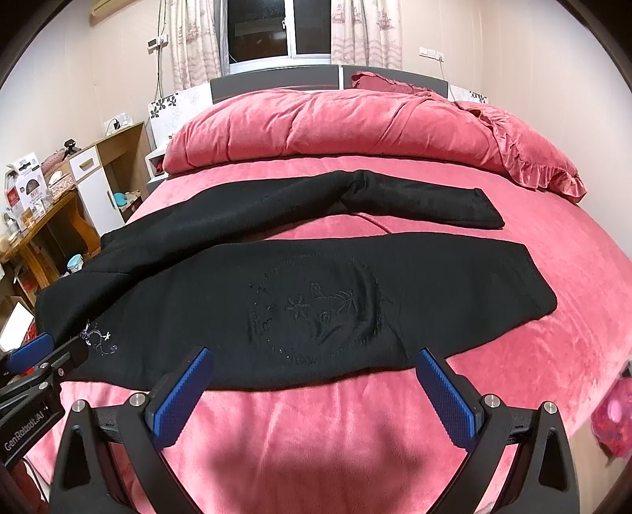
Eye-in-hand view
Prompt: What's the range from the camera to the dark stitched round motif (m)? Roughly is fine. Just the number. Answer "none" if you can't see it.
Response: 0.25

Prompt: Is the distance from the camera to pixel (359, 328) greater than the distance to pixel (143, 205)?
Response: No

Prompt: Who is nearer to the camera, pixel (377, 298) or pixel (337, 102)?
Response: pixel (377, 298)

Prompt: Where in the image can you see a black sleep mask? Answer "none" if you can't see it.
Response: none

